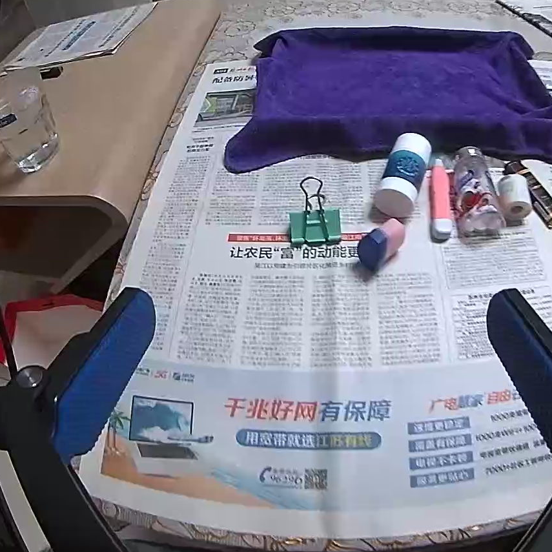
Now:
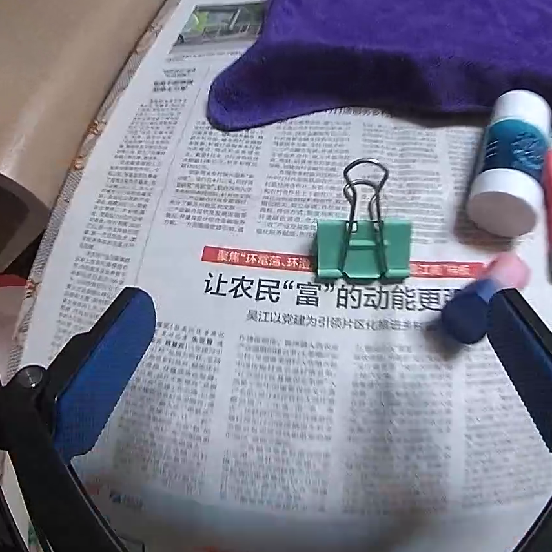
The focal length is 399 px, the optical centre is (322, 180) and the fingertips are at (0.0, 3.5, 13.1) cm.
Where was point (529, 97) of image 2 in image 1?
[413, 136]
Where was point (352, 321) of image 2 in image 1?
[311, 264]
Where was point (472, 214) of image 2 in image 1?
[377, 205]
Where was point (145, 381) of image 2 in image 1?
[198, 305]
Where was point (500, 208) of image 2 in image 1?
[389, 199]
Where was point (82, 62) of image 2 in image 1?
[140, 134]
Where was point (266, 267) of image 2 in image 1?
[264, 241]
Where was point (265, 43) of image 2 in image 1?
[256, 120]
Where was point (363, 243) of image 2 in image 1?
[314, 222]
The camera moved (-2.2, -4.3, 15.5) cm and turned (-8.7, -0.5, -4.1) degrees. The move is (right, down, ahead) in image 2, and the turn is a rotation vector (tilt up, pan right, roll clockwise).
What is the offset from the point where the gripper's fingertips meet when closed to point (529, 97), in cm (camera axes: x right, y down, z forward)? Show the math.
Same point in image 1: (413, 136)
Lens distortion: too large to triangulate
Depth ≈ 19.5 cm
Right of the camera ≈ 11.4 cm
Down from the camera ≈ -4.6 cm
From the fingertips = (right, down, depth) - fingertips = (11.4, -4.6, 19.5) - (0.0, 3.5, 13.1) = (11.4, -8.1, 6.4) cm
Between the fingers? no
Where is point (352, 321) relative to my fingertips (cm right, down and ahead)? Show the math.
Same point in image 1: (311, 264)
Lens distortion: small
With the camera's turn undone = (311, 264) rotated by (8.7, 0.5, 4.1) degrees = (311, 201)
Disparity in y = 201 - 321 = -120 px
Pixels from centre = 201 - 180 = 21 px
Depth = (focal length × move down - pixels from centre × move ahead) / disparity = (399 × (-4.3) - 21 × 15.5) / (-120) = (-1715.7 - 325.5) / (-120) = -2041.2 / (-120) = 17.0 cm
Right of the camera ≈ 1.3 cm
Down from the camera ≈ 6.3 cm
From the fingertips = (right, down, depth) - fingertips = (1.3, 6.3, 17.0) - (0.0, 3.5, 13.1) = (1.3, 2.8, 3.9) cm
Between the fingers? no
